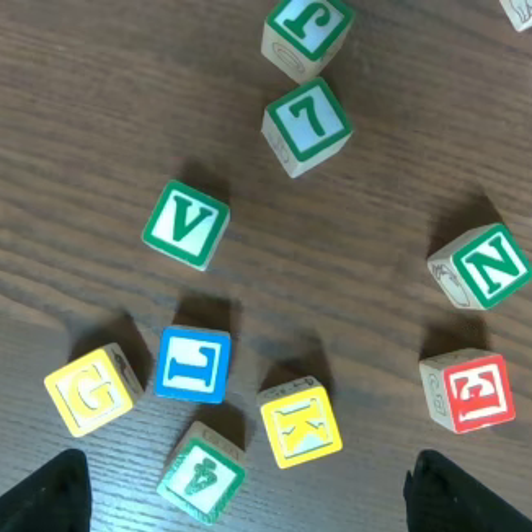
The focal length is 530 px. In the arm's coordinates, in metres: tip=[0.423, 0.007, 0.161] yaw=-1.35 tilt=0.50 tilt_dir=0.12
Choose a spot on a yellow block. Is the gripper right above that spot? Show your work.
Yellow block: at (297, 415)
Where the gripper would land: (225, 384)
Gap right in the picture ≈ 0.032 m
Gap up in the picture ≈ -0.013 m
Picture right, in the arm's axes = (cos(yaw), sin(yaw)) = (cos(-1.35), sin(-1.35)) = (0.219, -0.976)
Picture up, in the arm's axes = (-sin(yaw), cos(yaw)) = (0.976, 0.219)
Move = gap right * picture right + gap up * picture up = 0.032 * (0.219, -0.976) + (-0.013) * (0.976, 0.219) = (-0.006, -0.034) m
Goal = tip + move = (0.423, 0.007) + (-0.006, -0.034) = (0.417, -0.027) m
Length of the move = sqrt((-0.006)^2 + (-0.034)^2) = 0.035 m
Lined up (within 0.02 m)? 0.035 >= 0.02, so no
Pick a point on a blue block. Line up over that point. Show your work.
Blue block: at (196, 348)
Where the gripper would land: (225, 384)
Gap right in the picture ≈ -0.013 m
Gap up in the picture ≈ 0.016 m
Picture right, in the arm's axes = (cos(yaw), sin(yaw)) = (cos(-1.35), sin(-1.35)) = (0.219, -0.976)
Picture up, in the arm's axes = (-sin(yaw), cos(yaw)) = (0.976, 0.219)
Move = gap right * picture right + gap up * picture up = -0.013 * (0.219, -0.976) + 0.016 * (0.976, 0.219) = (0.013, 0.016) m
Goal = tip + move = (0.423, 0.007) + (0.013, 0.016) = (0.436, 0.023) m
Length of the move = sqrt(0.013^2 + 0.016^2) = 0.021 m
Lined up before the move (within 0.02 m)? 0.021 >= 0.02, so no
